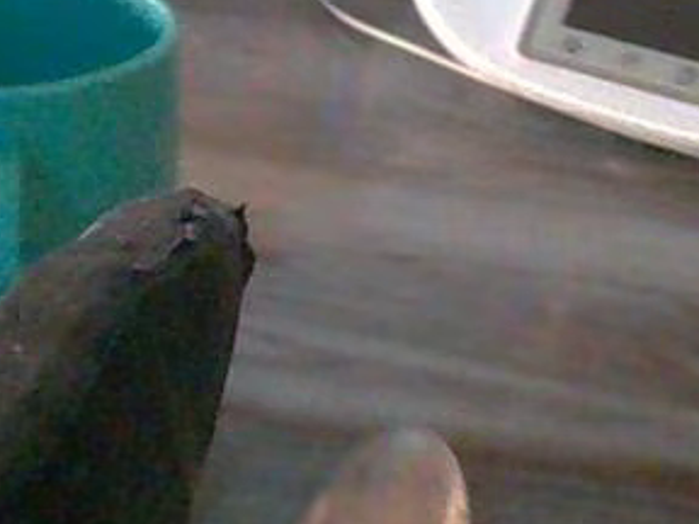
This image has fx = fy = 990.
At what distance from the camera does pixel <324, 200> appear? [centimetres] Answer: Pixel <324, 200> sits about 35.3 cm away.
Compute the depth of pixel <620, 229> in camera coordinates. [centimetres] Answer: Looks like 34.9 cm.
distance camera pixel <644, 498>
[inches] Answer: Its depth is about 9.7 in.
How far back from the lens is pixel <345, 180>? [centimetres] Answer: Around 36.5 cm.
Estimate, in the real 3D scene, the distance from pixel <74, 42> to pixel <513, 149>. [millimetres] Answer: Looks like 188 mm.
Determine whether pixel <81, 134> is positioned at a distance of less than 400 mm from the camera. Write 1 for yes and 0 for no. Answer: 1
